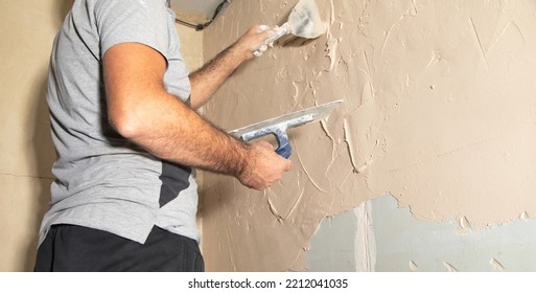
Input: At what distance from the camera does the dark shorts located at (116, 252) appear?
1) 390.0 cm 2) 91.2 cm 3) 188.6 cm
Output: 3
